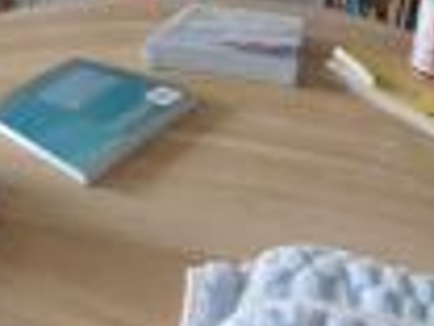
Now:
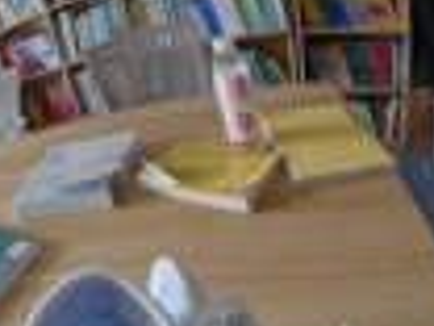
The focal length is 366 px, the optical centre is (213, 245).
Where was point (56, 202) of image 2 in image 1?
[216, 56]
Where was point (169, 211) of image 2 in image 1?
[357, 111]
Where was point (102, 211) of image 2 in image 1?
[273, 84]
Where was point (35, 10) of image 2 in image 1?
out of view
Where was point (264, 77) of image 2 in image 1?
hidden
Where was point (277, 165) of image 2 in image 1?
out of view
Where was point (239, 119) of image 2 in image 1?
out of view
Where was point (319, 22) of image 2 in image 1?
out of view
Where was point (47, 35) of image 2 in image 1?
out of view
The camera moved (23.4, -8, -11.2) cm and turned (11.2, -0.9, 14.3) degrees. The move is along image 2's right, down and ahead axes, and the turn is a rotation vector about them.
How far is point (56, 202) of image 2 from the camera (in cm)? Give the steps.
In image 1: (216, 56)
Lens distortion: too large to triangulate
Depth by eye ≈ 59.9 cm
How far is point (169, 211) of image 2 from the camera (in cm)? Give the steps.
In image 1: (357, 111)
Lens distortion: too large to triangulate
Depth by eye ≈ 56.7 cm
